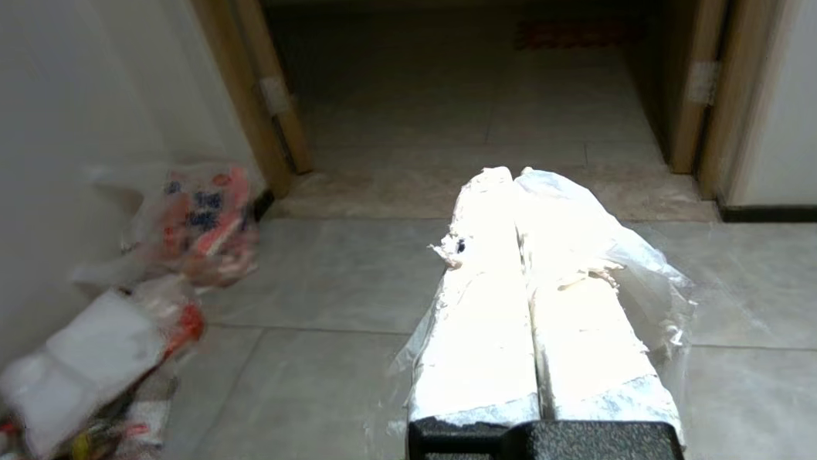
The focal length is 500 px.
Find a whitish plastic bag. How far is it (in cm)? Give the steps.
Position in the image: (189, 236)
Opposite edges: (165, 164), (165, 272)
Size in pixels = 272 - 164 = 108 px
Real size ≈ 23.9 cm
Distance from the camera = focal length · real size / size in pixels = 500 · 23.9 / 108 = 110.6 cm
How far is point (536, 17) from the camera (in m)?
2.484
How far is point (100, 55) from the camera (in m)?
1.050
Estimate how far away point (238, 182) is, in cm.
115.7
